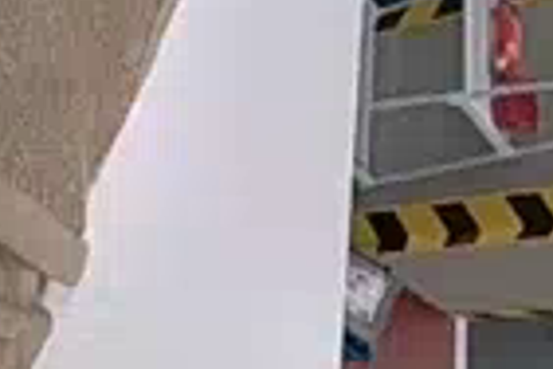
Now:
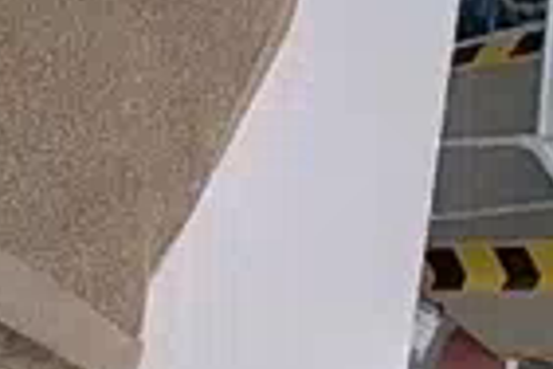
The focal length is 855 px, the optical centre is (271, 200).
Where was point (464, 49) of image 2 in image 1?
[390, 14]
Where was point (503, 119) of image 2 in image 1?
[432, 79]
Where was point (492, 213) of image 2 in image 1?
[428, 173]
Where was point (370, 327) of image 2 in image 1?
[305, 243]
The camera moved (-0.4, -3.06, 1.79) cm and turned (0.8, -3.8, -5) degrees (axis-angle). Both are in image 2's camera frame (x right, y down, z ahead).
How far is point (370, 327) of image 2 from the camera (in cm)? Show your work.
In image 1: (305, 243)
Lens distortion: small
Corrected for the turn = (305, 243) rotated by (-0.8, 3.8, 5) degrees = (358, 260)
Shift in y = 260 - 327 = -67 px
Pixels from centre = 260 - 200 = 60 px
Depth = (focal length * move down - pixels from centre * move ahead) / shift = (855 * (-3.06) - 60 * 1.79) / (-67) = (-2616.3 - 107.4) / (-67) = -2723.7 / (-67) = 40.7 cm
